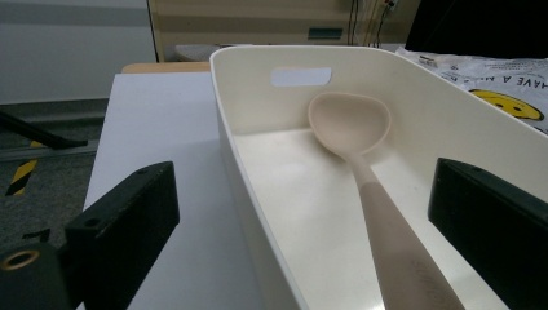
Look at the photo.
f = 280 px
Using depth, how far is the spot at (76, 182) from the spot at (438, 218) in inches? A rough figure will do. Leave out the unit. 48
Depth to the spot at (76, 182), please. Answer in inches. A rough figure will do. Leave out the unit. 40
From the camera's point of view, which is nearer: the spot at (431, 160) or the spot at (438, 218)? spot at (438, 218)
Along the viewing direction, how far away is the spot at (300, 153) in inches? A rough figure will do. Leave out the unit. 12
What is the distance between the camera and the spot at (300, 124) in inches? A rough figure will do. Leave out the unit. 13
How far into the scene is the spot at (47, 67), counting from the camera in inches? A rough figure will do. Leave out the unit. 48
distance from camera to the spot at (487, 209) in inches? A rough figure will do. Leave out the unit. 3
